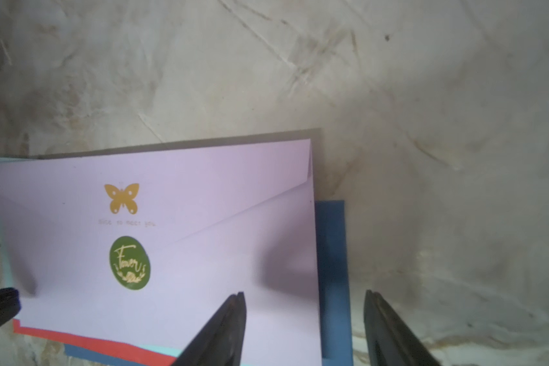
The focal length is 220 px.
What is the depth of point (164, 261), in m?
0.125
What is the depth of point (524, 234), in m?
0.084
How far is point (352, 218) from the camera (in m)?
0.099
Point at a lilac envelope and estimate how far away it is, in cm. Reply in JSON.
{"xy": [220, 223], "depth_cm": 11.3}
